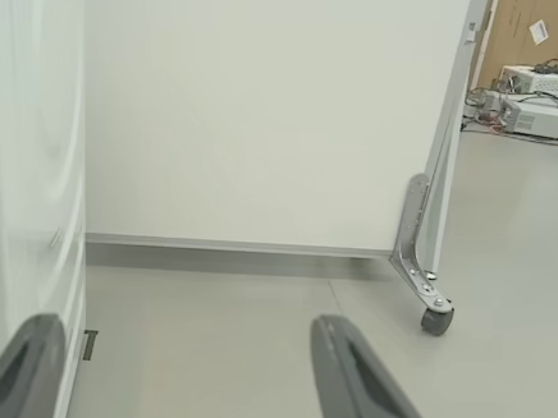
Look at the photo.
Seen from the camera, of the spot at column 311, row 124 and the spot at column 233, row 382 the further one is the spot at column 311, row 124.
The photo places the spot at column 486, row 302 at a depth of 1227 millimeters.
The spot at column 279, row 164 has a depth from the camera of 1091 millimeters.
